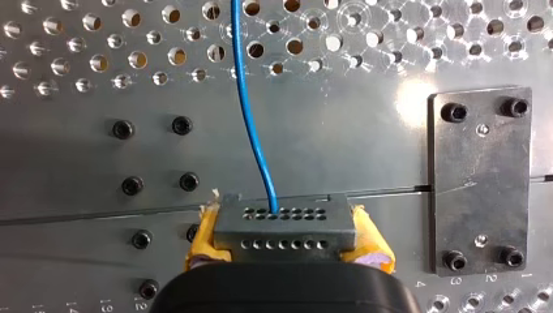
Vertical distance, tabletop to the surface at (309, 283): 0.134m
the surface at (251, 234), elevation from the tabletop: 0.103m
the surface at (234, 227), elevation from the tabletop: 0.101m
